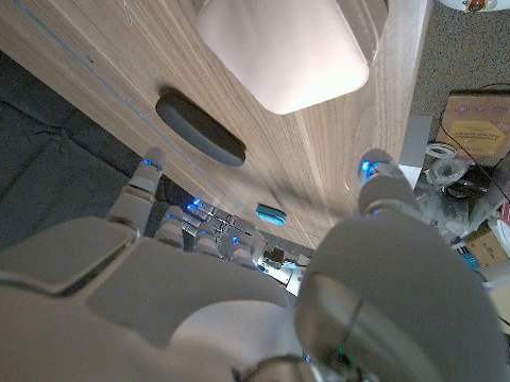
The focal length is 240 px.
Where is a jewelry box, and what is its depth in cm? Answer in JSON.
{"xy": [285, 53], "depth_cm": 16.0}
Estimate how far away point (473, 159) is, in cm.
124.7
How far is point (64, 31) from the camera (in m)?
0.33
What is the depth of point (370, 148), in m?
0.28
